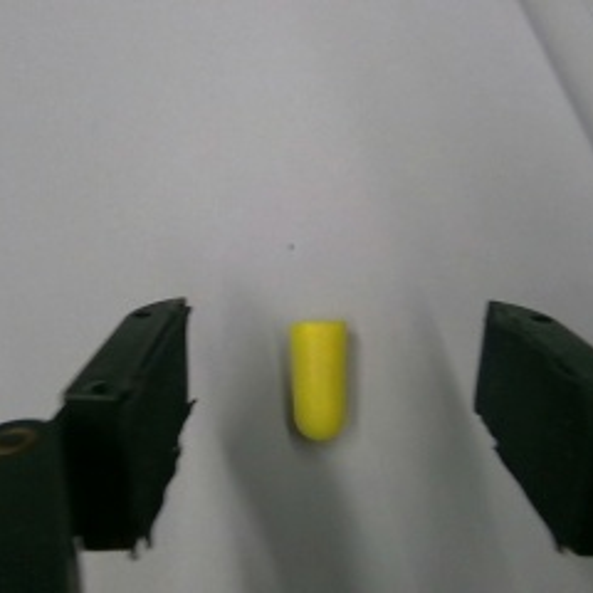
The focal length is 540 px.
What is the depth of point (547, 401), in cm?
7.3
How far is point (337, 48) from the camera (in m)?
0.141
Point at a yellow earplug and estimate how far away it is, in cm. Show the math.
Location: (319, 376)
Endpoints: (318, 319), (318, 441)
Size in pixels = 441 - 319 = 122 px
Actual size ≈ 2.5 cm
Depth = focal length × actual size / size in pixels = 540 × 2.5 / 122 = 11.1 cm
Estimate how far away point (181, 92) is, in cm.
14.2
